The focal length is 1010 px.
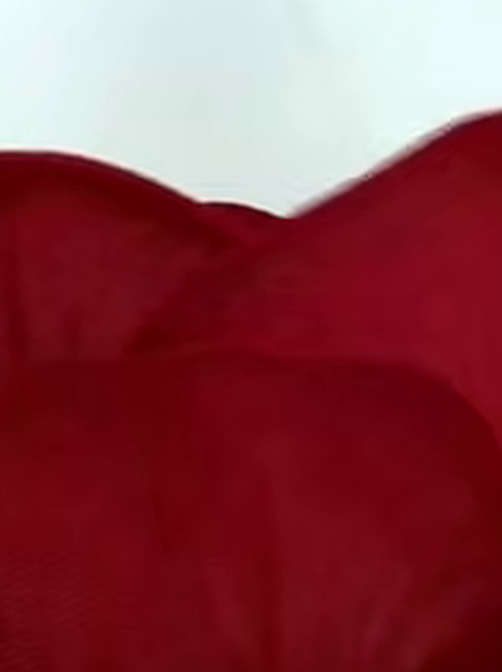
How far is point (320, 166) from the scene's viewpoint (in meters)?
0.242

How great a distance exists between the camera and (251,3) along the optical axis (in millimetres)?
248

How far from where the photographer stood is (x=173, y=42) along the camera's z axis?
0.242 meters

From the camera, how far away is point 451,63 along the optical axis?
25.4cm

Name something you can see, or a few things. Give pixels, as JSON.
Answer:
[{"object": "red flower", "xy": [194, 642]}]

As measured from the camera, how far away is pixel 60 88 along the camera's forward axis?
23.4 centimetres

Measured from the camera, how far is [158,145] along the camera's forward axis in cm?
23.5

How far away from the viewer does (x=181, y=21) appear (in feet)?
0.799

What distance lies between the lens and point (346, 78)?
248 mm
